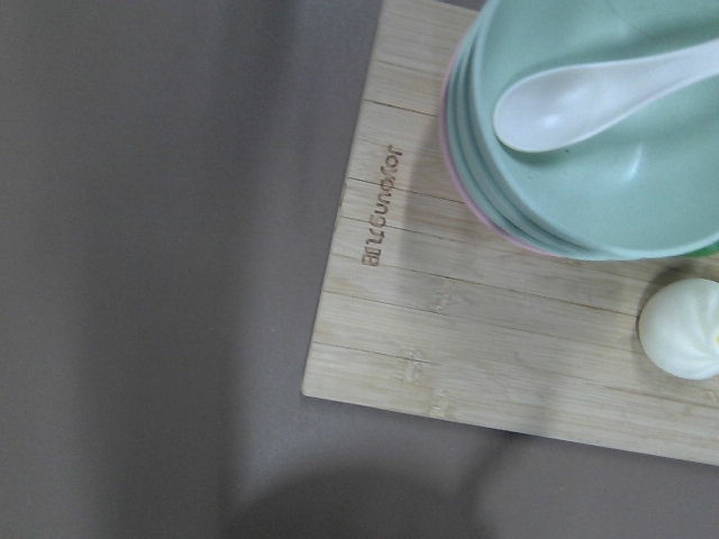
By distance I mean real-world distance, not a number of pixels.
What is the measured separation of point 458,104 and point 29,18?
25.1 centimetres

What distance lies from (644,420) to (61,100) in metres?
0.40

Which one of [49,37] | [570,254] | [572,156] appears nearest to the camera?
[570,254]

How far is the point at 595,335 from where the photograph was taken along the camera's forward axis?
31.9 centimetres

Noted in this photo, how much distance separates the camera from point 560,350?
31.8 cm

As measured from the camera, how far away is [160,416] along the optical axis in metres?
0.32

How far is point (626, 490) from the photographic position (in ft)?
1.13

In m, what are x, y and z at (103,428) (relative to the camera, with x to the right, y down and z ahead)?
(-0.157, 0.098, 0.316)

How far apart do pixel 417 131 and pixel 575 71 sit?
0.298 ft

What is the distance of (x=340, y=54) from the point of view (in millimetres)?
304

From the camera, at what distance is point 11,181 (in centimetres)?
29.8

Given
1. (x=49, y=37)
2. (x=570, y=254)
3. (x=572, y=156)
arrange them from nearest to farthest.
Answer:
1. (x=570, y=254)
2. (x=572, y=156)
3. (x=49, y=37)

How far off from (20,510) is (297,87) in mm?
308

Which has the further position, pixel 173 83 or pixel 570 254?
pixel 173 83

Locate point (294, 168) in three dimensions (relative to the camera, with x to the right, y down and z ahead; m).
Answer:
(-0.039, -0.059, 0.309)

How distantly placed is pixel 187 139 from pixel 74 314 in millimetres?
124

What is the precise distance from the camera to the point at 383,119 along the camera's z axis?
0.29 metres

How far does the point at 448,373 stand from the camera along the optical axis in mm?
314

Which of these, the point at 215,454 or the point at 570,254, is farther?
the point at 215,454

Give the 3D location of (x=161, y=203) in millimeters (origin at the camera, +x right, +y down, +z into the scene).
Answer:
(-117, -38, 306)

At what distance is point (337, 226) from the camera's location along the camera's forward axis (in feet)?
0.98

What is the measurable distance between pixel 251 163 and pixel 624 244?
0.20 metres

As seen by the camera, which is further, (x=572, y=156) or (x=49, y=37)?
(x=49, y=37)
